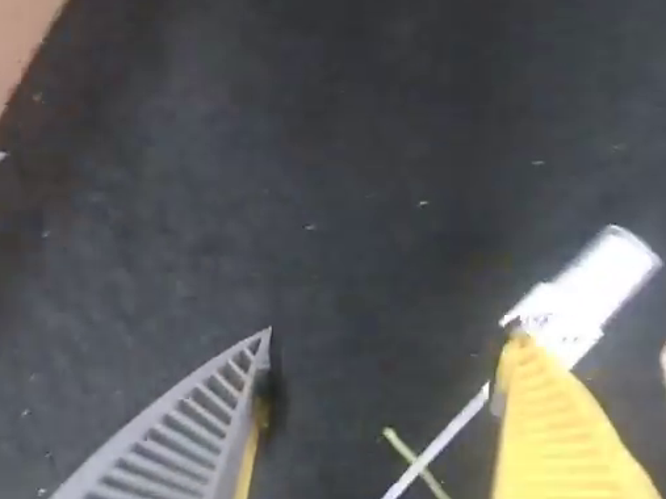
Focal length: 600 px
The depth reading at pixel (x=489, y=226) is 0.181 m.
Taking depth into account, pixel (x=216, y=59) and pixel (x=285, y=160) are 0.035 m apart.
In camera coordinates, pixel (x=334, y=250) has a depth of 0.185 m.
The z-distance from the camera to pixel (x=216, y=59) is 0.175 m.
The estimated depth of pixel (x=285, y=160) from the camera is 0.180 m.
